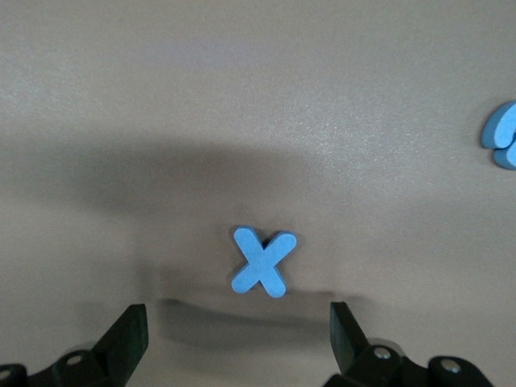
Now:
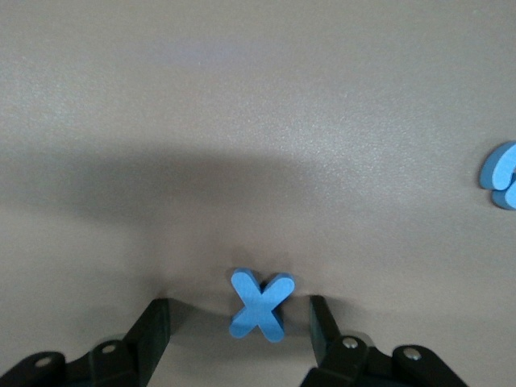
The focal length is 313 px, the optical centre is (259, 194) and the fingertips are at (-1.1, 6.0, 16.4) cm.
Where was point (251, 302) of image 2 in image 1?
[254, 257]
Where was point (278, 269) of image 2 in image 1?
[280, 227]
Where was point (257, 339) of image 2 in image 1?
[259, 295]
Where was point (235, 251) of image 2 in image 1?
[238, 209]
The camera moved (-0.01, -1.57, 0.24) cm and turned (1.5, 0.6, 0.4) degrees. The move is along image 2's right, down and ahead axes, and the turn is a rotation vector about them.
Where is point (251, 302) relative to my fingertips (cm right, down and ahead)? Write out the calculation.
Match in image 1: (254, 257)
Lens distortion: small
Corrected for the turn = (254, 257) rotated by (-1.5, -0.6, -0.4) degrees = (251, 266)
Parallax in y = 266 − 302 = -36 px
Pixels from centre = 266 − 194 = 72 px
Depth = (focal length × move down − pixels from centre × move ahead) / parallax = (313 × (-1.57) − 72 × 0.24) / (-36) = (-491.41 − 17.28) / (-36) = -508.69 / (-36) = 14.1 cm
Right of the camera = (x − centre x) × depth / focal length = (251 − 259) × 14.1 / 313 = -0.4 cm
Down from the camera = (y − centre y) × depth / focal length = (302 − 194) × 14.1 / 313 = 4.9 cm
Offset = (right, down, depth) − fingertips = (-0.4, 4.9, 14.1) − (-1.1, 6.0, 16.4) = (0.7, -1.1, -2.3) cm
Between the fingers? maybe
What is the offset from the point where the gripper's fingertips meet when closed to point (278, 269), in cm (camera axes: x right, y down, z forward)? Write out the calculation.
Match in image 1: (280, 227)
Lens distortion: small
Corrected for the turn = (280, 227) rotated by (-1.5, -0.6, -0.4) degrees = (277, 235)
Parallax in y = 235 − 269 = -34 px
Pixels from centre = 235 − 194 = 41 px
Depth = (focal length × move down − pixels from centre × move ahead) / parallax = (313 × (-1.57) − 41 × 0.24) / (-34) = (-491.41 − 9.84) / (-34) = -501.25 / (-34) = 14.7 cm
Right of the camera = (x − centre x) × depth / focal length = (278 − 259) × 14.7 / 313 = 0.9 cm
Down from the camera = (y − centre y) × depth / focal length = (269 − 194) × 14.7 / 313 = 3.5 cm
Offset = (right, down, depth) − fingertips = (0.9, 3.5, 14.7) − (-1.1, 6.0, 16.4) = (2.0, -2.5, -1.7) cm
Between the fingers? no
